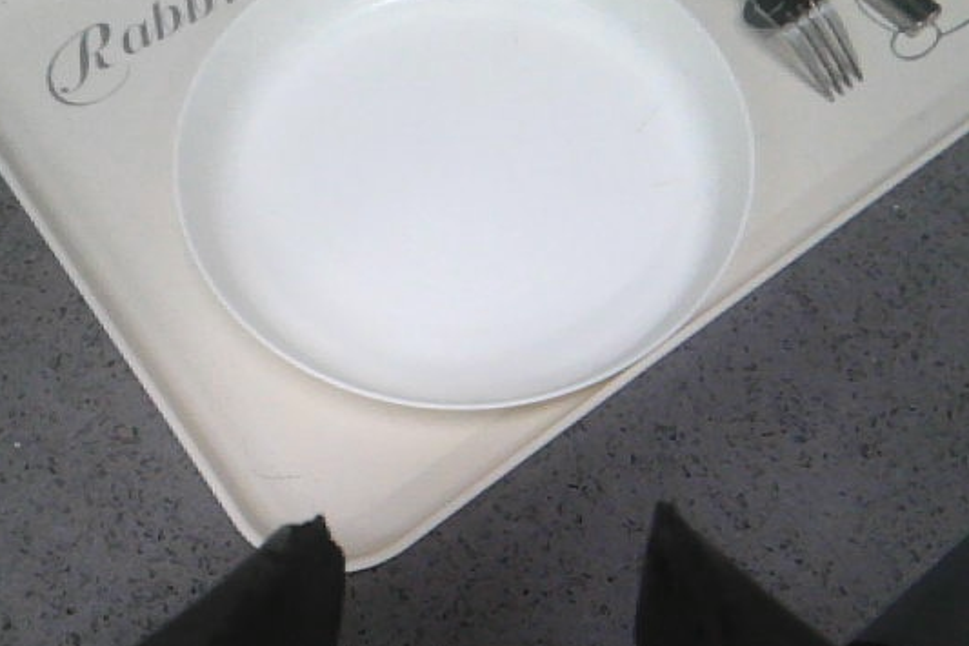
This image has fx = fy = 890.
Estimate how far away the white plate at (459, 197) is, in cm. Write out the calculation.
True size: about 18.3 cm
Opposite edges: (179, 198), (748, 198)
Size in the image = 748 - 179 = 569 px
Depth = focal length * true size / size in the image = 890 * 18.3 / 569 = 28.6 cm
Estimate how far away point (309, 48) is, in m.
0.324
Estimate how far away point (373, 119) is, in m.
0.317
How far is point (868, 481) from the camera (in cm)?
27.1
